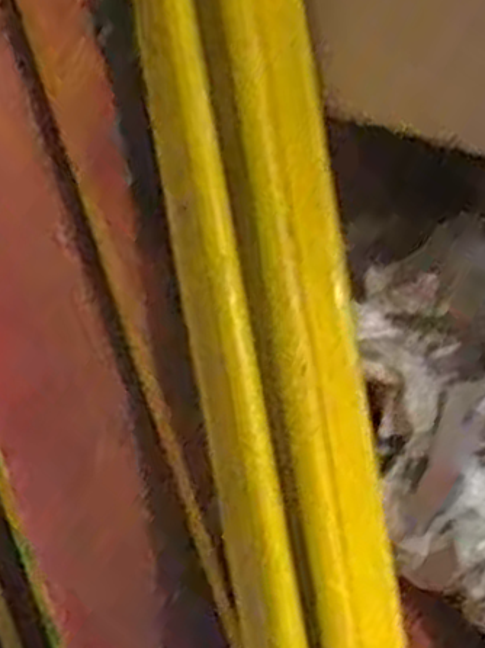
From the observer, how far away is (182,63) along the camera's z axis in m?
0.753

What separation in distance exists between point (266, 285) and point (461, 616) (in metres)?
0.400

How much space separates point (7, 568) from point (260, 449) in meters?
0.302

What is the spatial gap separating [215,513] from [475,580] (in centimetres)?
27.3

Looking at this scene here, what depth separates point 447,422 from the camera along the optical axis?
3.005 feet

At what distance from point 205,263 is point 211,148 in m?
0.077

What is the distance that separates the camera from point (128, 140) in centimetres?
79.1

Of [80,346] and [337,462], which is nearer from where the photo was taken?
[337,462]

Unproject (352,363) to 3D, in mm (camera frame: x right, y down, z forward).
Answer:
(73, 27, 738)

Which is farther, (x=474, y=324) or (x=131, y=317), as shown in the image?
(x=474, y=324)

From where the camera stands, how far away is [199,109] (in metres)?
0.746

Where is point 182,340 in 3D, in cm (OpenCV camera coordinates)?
(-4.3, 1.2, 78.1)

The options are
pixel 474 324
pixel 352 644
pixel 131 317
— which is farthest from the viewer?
pixel 474 324

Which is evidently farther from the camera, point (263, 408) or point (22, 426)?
point (22, 426)

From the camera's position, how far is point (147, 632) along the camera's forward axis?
2.693 feet

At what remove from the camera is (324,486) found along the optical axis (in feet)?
2.340

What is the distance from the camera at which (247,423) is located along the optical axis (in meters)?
0.734

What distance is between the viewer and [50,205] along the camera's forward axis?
78.9cm

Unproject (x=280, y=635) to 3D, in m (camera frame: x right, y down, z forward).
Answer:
(0.026, 0.207, 0.720)

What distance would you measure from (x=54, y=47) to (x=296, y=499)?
381mm

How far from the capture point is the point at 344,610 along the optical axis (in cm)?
70.6

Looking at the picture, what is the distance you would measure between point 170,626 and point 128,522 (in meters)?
0.086

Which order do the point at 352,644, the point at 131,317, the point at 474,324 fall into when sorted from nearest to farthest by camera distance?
1. the point at 352,644
2. the point at 131,317
3. the point at 474,324
